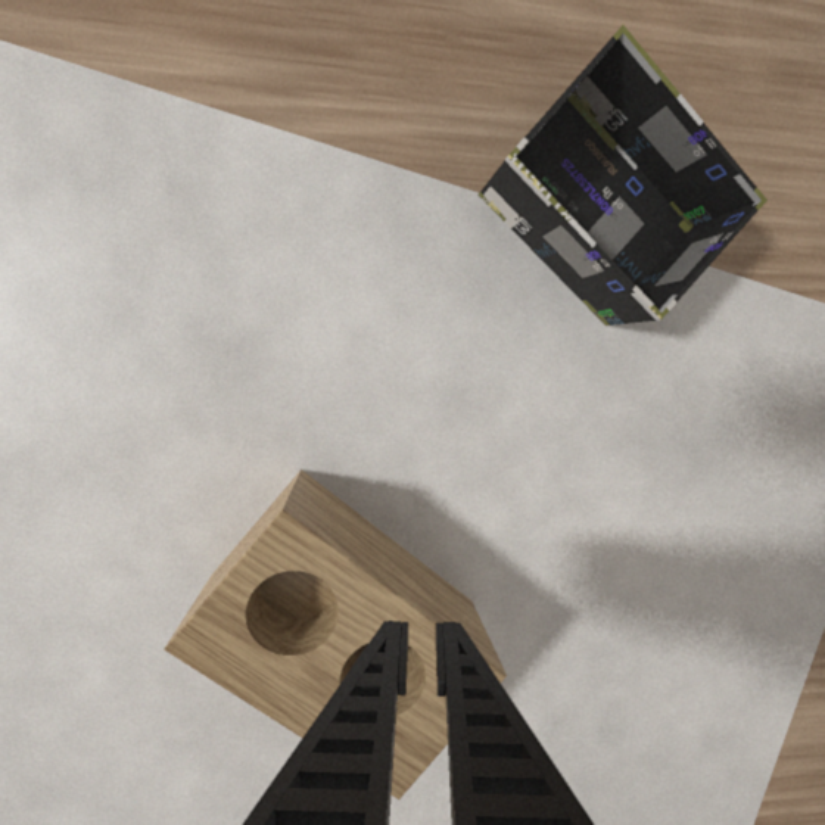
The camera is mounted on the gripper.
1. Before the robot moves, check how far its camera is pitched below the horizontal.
80 degrees
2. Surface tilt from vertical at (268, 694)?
90 degrees
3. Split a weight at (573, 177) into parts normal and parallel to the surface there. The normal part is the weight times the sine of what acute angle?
90 degrees
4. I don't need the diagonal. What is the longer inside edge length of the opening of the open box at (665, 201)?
7 cm
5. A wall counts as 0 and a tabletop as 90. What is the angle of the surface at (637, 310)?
0 degrees
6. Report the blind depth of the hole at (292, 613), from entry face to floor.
2 cm
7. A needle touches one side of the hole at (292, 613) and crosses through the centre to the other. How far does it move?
3 cm
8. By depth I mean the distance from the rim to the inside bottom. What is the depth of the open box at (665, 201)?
3 cm
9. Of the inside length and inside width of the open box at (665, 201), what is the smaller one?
5 cm
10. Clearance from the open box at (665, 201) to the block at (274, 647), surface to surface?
13 cm
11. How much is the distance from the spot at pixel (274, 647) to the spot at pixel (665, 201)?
23 cm
